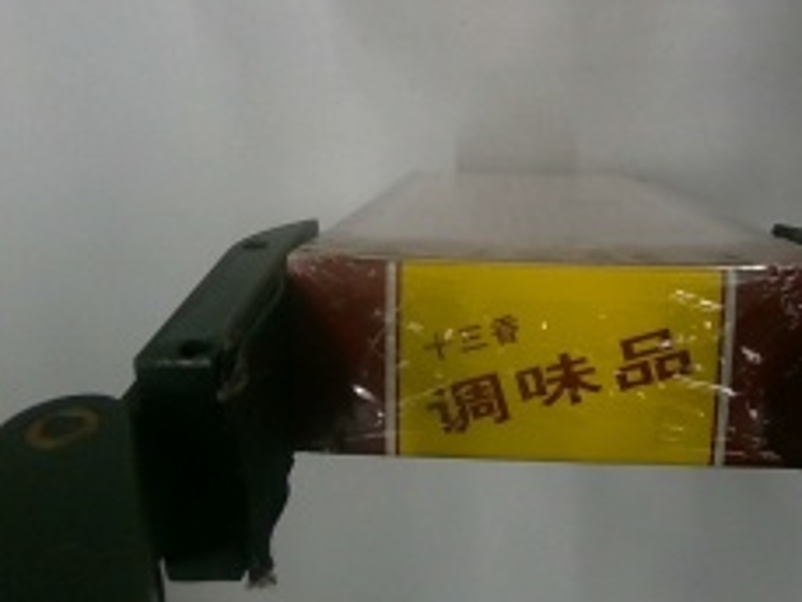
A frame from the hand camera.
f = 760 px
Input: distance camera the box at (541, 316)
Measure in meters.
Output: 0.08 m
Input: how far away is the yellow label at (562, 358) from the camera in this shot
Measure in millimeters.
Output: 81 mm
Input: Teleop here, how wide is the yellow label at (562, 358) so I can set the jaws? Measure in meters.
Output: 0.02 m
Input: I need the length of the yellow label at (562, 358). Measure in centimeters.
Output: 3 cm
